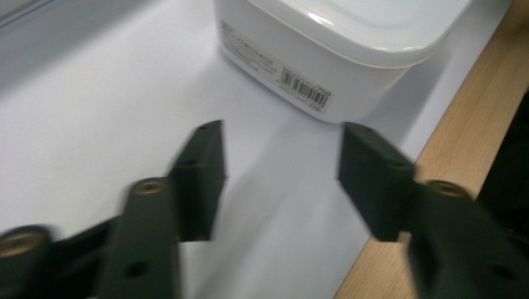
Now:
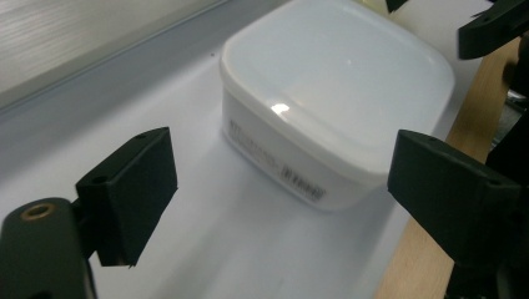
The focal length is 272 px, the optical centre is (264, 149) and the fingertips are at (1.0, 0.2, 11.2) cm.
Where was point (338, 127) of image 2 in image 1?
[341, 4]
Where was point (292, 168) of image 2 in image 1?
[292, 70]
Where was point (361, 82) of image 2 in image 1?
out of view
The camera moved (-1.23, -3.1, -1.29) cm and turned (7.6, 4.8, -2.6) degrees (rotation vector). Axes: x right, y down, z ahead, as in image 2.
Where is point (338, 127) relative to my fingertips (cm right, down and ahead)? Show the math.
Same point in image 1: (341, 4)
Lens distortion: small
Without the rotation = (341, 4) rotated by (-7.6, -4.8, 2.6) degrees = (318, 53)
Parallax in y = 53 - 127 = -74 px
Pixels from centre = 53 - 149 = -96 px
Depth = (focal length * move down - pixels from centre * move ahead) / parallax = (272 * (-3.1) - (-96) * (-1.29)) / (-74) = (-843.2 - 123.84) / (-74) = -967.04 / (-74) = 13.1 cm
Right of the camera = (x - centre x) * depth / focal length = (338 - 264) * 13.1 / 272 = 3.6 cm
Down from the camera = (y - centre y) * depth / focal length = (127 - 149) * 13.1 / 272 = -1.1 cm
Offset = (right, down, depth) - fingertips = (3.6, -1.1, 13.1) - (1.0, 0.2, 11.2) = (2.6, -1.3, 1.9) cm
Between the fingers? no
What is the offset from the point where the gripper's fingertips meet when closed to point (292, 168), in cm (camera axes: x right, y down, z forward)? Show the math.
Same point in image 1: (292, 70)
Lens distortion: small
Without the rotation = (292, 70) rotated by (-7.6, -4.8, 2.6) degrees = (271, 109)
Parallax in y = 109 - 168 = -59 px
Pixels from centre = 109 - 149 = -40 px
Depth = (focal length * move down - pixels from centre * move ahead) / parallax = (272 * (-3.1) - (-40) * (-1.29)) / (-59) = (-843.2 - 51.6) / (-59) = -894.8 / (-59) = 15.2 cm
Right of the camera = (x - centre x) * depth / focal length = (292 - 264) * 15.2 / 272 = 1.6 cm
Down from the camera = (y - centre y) * depth / focal length = (168 - 149) * 15.2 / 272 = 1.1 cm
Offset = (right, down, depth) - fingertips = (1.6, 1.1, 15.2) - (1.0, 0.2, 11.2) = (0.6, 0.9, 4.0) cm
Between the fingers? no
